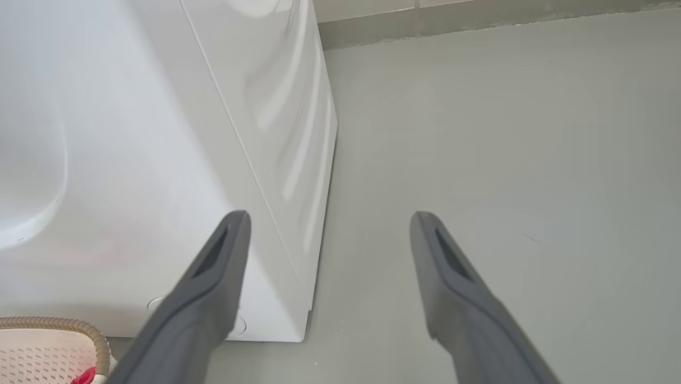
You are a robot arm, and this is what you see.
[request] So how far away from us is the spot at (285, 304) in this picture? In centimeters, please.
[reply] I'd estimate 39.7 cm.
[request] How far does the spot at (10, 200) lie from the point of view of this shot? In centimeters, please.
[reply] Around 33.0 cm.
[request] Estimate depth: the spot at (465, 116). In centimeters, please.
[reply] I'd say 68.3 cm.
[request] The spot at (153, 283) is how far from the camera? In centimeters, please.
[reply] Estimated at 38.0 cm.
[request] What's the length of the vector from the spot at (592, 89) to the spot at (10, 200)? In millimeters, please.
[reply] Approximately 798 mm.
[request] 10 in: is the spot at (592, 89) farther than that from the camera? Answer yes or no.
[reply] Yes
